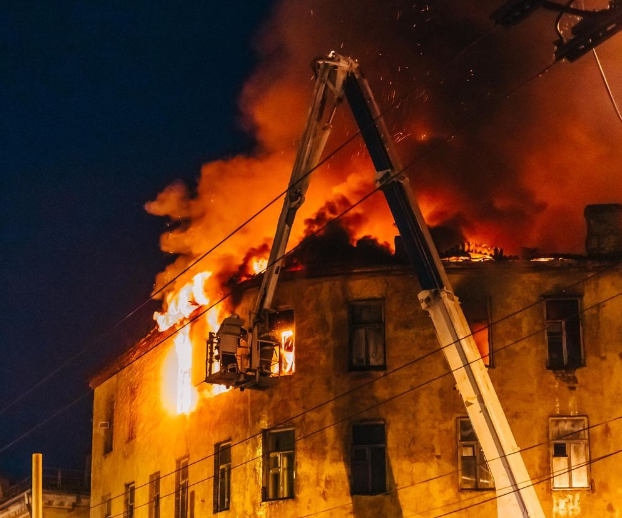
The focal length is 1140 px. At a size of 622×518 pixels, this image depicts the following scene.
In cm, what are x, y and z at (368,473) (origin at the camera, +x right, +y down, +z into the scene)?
(137, 515, 2747)

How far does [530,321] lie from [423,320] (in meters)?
2.58

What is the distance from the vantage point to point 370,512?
88.8 ft

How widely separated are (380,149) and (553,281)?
6.20m

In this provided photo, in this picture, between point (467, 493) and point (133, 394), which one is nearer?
point (467, 493)

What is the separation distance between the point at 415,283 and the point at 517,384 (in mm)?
3469

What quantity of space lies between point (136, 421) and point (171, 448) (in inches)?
134

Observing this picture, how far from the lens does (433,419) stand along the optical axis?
27.3 metres

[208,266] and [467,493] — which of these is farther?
[208,266]

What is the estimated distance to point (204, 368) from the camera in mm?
31500

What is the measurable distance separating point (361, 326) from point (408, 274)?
5.75 feet

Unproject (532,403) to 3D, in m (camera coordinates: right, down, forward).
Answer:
(5.26, 3.42, 27.14)

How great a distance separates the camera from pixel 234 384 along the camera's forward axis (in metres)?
27.7

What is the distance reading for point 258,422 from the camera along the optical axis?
29.1 meters

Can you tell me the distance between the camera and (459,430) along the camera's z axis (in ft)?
89.0

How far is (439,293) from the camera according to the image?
919 inches

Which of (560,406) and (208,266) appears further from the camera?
(208,266)

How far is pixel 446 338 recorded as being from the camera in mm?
23016

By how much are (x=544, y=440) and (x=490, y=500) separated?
1918 millimetres

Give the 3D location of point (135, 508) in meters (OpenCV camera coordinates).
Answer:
(-5.39, 7.68, 35.16)

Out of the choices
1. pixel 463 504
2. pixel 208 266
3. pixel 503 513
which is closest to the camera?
pixel 503 513

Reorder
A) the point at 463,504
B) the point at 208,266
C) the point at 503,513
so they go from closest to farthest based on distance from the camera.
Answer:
1. the point at 503,513
2. the point at 463,504
3. the point at 208,266

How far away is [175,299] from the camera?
34.0 metres
